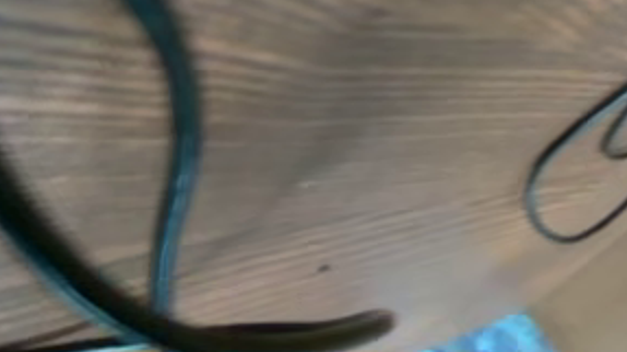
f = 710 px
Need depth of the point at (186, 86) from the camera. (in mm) about 156 mm
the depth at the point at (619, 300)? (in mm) about 779 mm
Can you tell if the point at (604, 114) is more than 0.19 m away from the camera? yes
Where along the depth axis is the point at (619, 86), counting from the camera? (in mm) about 314 mm
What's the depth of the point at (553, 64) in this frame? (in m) about 0.251 m
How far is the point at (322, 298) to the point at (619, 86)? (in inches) about 6.7 in
